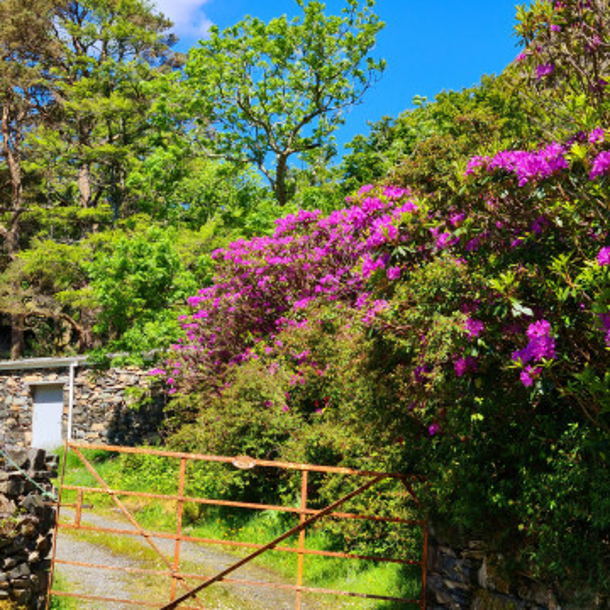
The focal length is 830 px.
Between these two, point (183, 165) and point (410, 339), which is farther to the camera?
point (183, 165)

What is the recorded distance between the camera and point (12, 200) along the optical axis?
30285 millimetres

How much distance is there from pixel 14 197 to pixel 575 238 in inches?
1085

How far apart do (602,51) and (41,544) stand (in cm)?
654

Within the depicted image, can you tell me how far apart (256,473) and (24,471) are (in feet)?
21.1

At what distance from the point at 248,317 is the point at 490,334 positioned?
10.4 meters

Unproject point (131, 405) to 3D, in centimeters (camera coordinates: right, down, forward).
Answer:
(-408, 236, 1914)

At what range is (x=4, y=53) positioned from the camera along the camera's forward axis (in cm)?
2811

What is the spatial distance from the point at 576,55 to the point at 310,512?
451 centimetres

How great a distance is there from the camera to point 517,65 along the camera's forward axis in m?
7.15

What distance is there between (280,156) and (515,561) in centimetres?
1949

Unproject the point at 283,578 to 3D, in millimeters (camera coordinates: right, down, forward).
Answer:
(-293, 3527, 10839)

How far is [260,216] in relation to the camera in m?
22.7

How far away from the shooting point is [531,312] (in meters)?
5.27

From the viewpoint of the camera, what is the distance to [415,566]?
9.27 m

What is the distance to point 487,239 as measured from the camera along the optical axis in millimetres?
5841

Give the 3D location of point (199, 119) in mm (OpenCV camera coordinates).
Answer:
(-3446, -6036, 26402)

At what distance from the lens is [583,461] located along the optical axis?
5560mm

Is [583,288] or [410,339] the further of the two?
[410,339]

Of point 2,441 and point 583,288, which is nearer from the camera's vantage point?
point 583,288

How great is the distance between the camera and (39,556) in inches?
310

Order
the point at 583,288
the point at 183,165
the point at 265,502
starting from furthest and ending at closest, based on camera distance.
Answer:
the point at 183,165, the point at 265,502, the point at 583,288

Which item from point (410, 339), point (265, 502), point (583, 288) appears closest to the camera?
point (583, 288)
